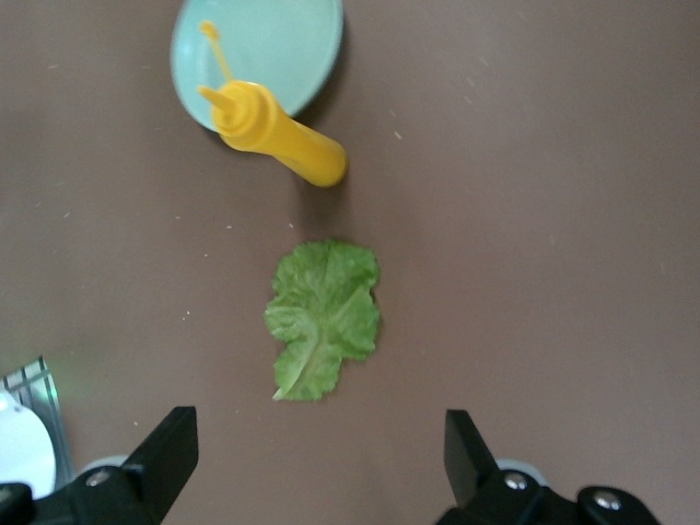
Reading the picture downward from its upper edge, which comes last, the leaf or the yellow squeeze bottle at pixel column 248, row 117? The leaf
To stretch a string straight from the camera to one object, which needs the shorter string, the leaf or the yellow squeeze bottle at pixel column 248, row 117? The yellow squeeze bottle
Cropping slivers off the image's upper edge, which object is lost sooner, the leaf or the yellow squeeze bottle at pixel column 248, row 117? The yellow squeeze bottle
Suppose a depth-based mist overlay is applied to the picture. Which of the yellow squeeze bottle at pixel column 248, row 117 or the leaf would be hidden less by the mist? The yellow squeeze bottle
